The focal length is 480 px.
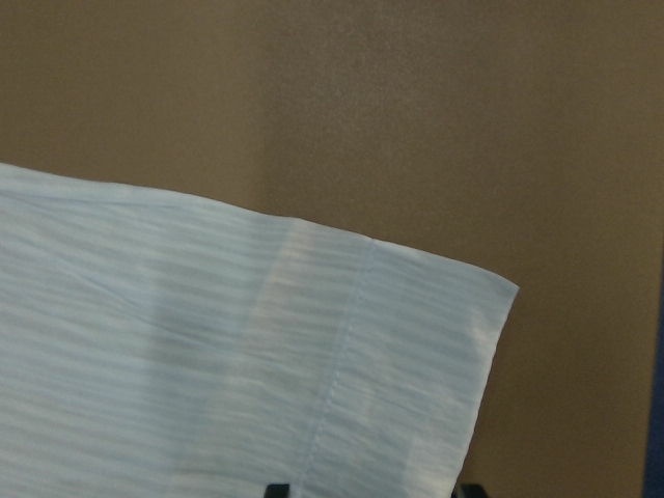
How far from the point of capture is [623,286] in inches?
6.62

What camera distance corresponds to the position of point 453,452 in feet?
0.532

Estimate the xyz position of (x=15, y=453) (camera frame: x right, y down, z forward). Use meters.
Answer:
(-0.104, 0.068, 0.156)

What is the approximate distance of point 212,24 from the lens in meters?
0.171

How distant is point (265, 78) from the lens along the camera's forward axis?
0.170 m

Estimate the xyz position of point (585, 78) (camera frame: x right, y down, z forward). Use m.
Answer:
(0.091, -0.061, 0.174)

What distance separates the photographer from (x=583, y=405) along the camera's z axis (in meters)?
0.164

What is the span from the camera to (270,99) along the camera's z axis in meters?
0.170

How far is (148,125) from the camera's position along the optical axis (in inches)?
6.62

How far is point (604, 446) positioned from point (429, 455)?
0.061m

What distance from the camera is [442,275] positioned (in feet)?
0.545

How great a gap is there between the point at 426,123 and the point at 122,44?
11.2 centimetres

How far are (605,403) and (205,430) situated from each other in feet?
0.446

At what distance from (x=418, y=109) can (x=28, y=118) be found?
5.41 inches

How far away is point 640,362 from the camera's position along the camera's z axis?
16.6cm

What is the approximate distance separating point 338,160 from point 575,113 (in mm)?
87

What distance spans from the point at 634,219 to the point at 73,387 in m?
0.202

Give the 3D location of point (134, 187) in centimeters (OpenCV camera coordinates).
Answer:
(-6.8, -2.1, 16.5)
